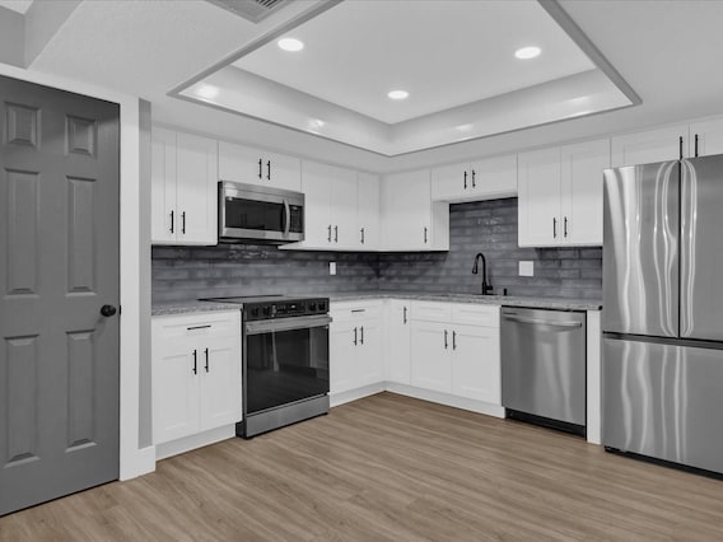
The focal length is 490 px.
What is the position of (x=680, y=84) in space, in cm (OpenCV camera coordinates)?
(169, -99, 254)

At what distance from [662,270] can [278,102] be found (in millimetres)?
2709

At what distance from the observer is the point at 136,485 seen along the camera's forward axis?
2743 millimetres

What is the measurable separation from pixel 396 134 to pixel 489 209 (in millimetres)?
1183

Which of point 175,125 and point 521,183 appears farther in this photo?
point 521,183

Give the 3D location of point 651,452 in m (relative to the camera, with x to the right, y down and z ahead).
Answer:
(1.81, 1.13, 3.00)

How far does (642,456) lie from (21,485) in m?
3.56

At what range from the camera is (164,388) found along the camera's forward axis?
307 cm

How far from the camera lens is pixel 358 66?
119 inches

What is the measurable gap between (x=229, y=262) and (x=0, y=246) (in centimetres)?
184

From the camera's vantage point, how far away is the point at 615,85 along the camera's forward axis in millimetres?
2659

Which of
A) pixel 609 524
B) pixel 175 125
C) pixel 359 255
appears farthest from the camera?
pixel 359 255

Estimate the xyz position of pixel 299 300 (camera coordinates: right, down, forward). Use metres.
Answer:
(-0.48, 0.23, 3.82)

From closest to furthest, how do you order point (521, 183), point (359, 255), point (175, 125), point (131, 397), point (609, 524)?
point (609, 524) → point (131, 397) → point (175, 125) → point (521, 183) → point (359, 255)

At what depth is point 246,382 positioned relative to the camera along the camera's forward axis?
3.47 meters

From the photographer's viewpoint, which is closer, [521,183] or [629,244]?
[629,244]

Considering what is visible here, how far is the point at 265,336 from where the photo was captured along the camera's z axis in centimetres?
357

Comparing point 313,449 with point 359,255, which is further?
point 359,255

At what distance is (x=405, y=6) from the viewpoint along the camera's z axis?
2.33 m

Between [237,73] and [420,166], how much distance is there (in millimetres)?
2063

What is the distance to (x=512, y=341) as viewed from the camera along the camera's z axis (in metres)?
3.78

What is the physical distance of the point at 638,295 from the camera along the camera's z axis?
3064 millimetres

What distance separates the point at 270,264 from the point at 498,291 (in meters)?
2.13
